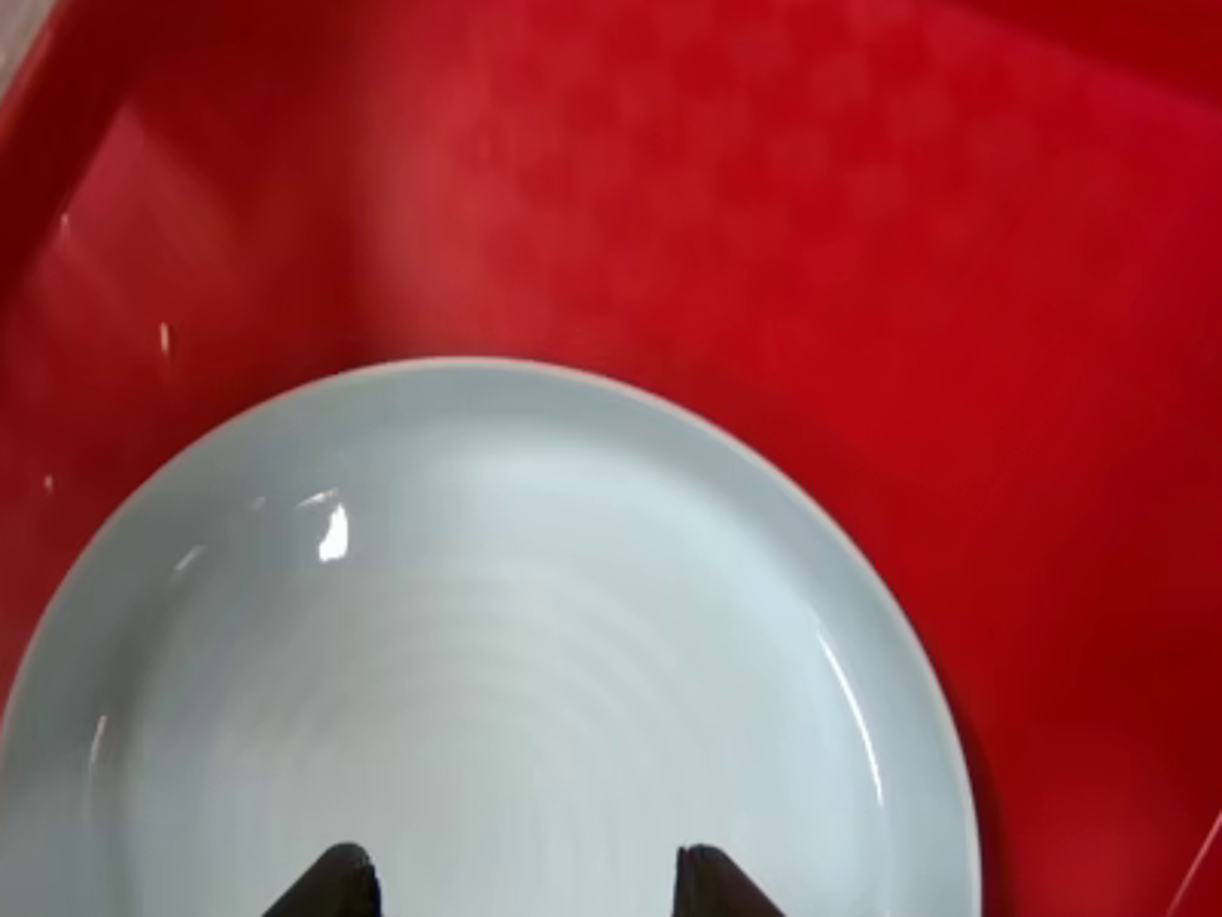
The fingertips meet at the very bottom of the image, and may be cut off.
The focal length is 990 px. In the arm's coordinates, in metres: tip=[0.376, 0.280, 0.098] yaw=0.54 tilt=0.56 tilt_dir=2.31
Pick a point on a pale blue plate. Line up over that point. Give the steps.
Pale blue plate: at (470, 717)
Where the gripper would land: (590, 765)
Error right in the picture ≈ -0.024 m
Error up in the picture ≈ 0.009 m
Picture right, in the arm's axes = (cos(yaw), sin(yaw)) = (cos(0.54), sin(0.54)) = (0.858, 0.514)
Picture up, in the arm's axes = (-sin(yaw), cos(yaw)) = (-0.514, 0.858)
Move = error right × picture right + error up × picture up = -0.024 × (0.858, 0.514) + 0.009 × (-0.514, 0.858) = (-0.025, -0.005) m
Target = tip + move = (0.376, 0.280) + (-0.025, -0.005) = (0.351, 0.275) m
Length of the move = √((-0.025)² + (-0.005)²) = 0.025 m
Already lined up (within 0.02 m)? 0.025 ≥ 0.02, so no
